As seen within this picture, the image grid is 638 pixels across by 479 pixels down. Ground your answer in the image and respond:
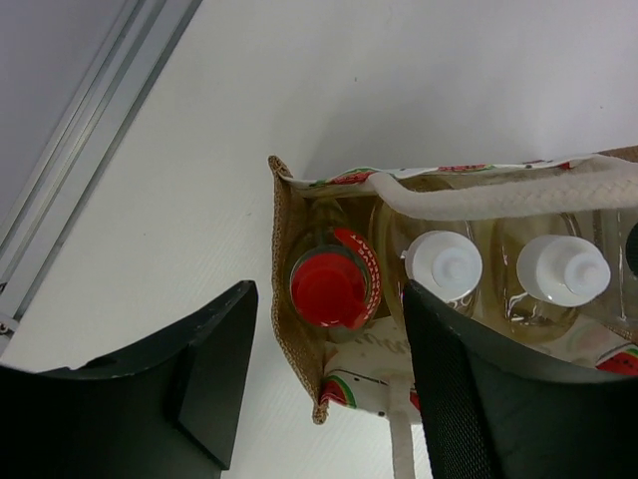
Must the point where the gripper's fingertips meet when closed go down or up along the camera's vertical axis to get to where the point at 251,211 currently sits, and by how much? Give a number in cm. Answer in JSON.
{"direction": "up", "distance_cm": 4.5}

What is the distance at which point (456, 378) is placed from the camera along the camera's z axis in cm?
8.8

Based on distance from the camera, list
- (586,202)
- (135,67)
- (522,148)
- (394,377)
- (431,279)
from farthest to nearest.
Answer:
(135,67), (522,148), (394,377), (431,279), (586,202)

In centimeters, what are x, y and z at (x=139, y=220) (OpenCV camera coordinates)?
(-17.1, -1.9, 35.9)

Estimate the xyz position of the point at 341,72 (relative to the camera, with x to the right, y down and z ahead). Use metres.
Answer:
(0.016, -0.150, 0.348)

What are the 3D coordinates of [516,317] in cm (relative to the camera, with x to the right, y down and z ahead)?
(9.8, 4.0, 19.7)

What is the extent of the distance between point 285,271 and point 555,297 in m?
0.122

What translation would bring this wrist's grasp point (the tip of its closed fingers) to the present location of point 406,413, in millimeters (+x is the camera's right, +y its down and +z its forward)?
(42, 71, 51)

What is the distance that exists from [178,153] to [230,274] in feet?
0.399

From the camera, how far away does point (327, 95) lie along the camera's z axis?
34.9 centimetres

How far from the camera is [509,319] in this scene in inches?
7.80

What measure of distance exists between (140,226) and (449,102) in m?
0.302

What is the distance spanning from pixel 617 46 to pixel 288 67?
0.288 metres

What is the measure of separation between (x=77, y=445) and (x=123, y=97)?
40.3 cm

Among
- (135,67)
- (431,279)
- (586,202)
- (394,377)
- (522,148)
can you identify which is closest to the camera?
(586,202)

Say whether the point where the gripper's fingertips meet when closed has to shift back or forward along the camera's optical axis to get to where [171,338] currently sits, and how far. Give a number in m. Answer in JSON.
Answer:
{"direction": "back", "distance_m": 0.060}

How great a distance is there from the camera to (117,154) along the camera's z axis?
36.0cm

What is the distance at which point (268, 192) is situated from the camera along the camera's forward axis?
35.2cm

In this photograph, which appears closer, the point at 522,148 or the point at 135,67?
the point at 522,148

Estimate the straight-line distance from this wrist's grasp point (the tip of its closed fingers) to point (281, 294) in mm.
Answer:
53

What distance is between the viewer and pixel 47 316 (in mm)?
364

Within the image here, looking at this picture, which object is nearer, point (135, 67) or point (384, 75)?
point (384, 75)

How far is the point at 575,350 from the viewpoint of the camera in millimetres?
224

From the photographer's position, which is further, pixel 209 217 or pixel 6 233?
pixel 6 233

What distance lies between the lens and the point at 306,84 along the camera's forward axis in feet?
1.148

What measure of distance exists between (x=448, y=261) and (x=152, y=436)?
0.412ft

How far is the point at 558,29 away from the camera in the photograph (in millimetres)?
338
